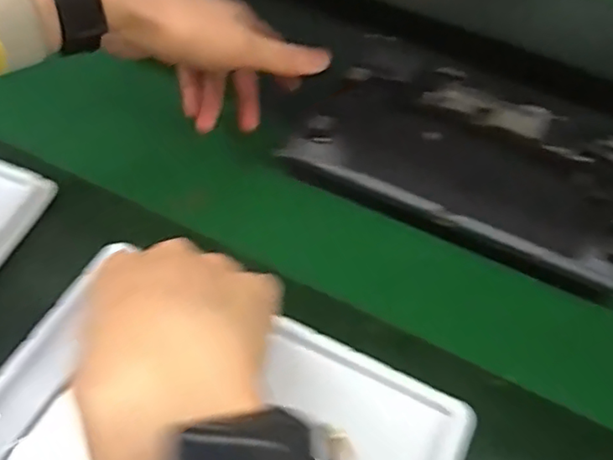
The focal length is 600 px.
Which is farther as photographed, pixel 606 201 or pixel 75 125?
pixel 75 125

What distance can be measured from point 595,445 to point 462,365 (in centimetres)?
8.5

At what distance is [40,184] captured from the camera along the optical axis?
1.392 ft

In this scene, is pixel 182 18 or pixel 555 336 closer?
pixel 182 18

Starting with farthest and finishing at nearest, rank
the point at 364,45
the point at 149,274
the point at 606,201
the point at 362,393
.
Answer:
the point at 364,45 → the point at 606,201 → the point at 362,393 → the point at 149,274

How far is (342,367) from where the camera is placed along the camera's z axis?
33.4 centimetres

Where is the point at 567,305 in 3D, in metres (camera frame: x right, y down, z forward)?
(0.234, 0.067, 0.527)

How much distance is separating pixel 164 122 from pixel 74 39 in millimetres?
188

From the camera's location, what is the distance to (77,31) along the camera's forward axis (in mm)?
316

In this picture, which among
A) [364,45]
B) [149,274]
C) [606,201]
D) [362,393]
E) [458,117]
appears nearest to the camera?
[149,274]

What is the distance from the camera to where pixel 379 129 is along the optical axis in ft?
1.527

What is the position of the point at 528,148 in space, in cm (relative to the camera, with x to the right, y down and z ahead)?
(17.3, -6.3, 45.6)

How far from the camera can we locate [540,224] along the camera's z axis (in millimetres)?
417

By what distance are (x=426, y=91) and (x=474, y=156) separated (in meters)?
0.075

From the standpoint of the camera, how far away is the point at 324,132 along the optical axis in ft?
1.501

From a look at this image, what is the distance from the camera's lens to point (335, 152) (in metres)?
0.447

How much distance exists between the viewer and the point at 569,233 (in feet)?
1.350

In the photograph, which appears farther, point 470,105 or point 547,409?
point 470,105

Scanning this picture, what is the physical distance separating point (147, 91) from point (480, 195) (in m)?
0.287

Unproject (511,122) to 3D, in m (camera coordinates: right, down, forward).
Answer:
(0.164, -0.086, 0.471)

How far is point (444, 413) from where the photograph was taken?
0.320 m

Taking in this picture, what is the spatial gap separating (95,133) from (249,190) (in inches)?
5.35

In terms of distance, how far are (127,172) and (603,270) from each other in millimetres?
376
